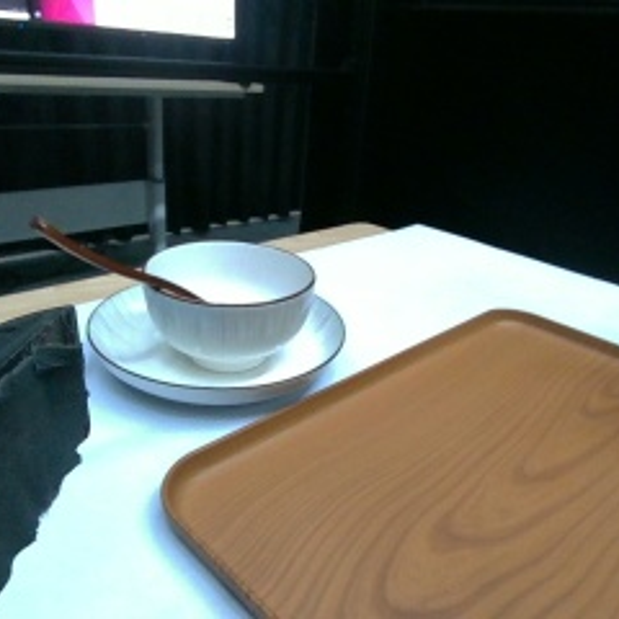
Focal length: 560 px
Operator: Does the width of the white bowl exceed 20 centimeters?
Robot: nope
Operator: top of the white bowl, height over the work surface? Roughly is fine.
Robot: 7 centimeters
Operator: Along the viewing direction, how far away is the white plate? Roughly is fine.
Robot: 40 centimeters
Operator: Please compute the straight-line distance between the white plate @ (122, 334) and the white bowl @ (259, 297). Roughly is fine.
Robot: 10 centimeters
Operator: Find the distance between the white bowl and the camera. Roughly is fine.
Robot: 42 centimeters
